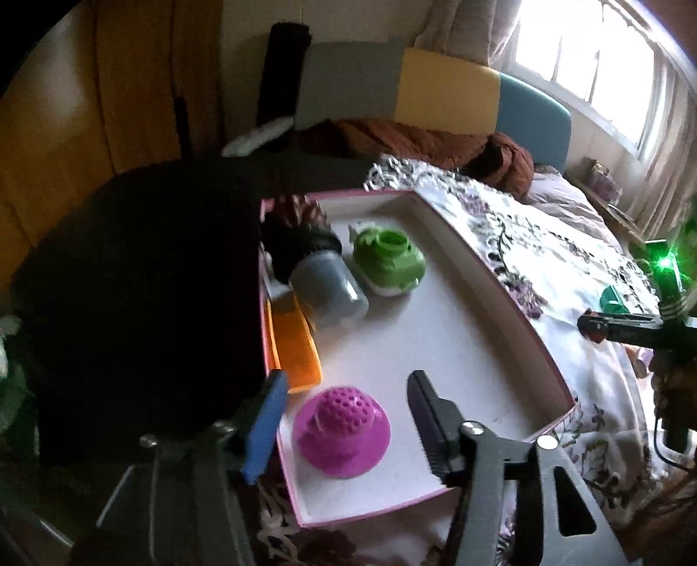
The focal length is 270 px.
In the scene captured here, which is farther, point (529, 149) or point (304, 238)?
point (529, 149)

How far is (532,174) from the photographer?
59.7cm

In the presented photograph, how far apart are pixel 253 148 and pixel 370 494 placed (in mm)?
784

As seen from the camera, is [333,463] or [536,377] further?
[536,377]

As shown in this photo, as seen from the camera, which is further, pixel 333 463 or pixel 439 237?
pixel 439 237

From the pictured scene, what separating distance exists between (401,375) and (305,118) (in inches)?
39.21

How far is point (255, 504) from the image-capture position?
4.46 inches

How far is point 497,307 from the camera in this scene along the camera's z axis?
0.203 metres

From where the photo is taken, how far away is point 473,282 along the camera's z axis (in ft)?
0.757

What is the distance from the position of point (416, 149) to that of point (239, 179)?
0.520 metres

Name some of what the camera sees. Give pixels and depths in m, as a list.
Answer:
- black cap [318,240]: 0.191 m
- pink-rimmed white box [492,279]: 0.206 m

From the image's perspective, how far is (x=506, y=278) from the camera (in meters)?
0.256

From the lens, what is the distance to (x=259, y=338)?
7.34 inches

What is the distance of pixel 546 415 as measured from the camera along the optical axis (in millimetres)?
147

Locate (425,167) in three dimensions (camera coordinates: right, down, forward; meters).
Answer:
(0.144, -0.248, 0.424)

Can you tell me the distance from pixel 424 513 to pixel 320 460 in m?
0.069

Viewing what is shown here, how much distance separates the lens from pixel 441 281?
0.238 m

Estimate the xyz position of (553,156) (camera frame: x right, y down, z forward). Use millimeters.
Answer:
(834, -594, 709)
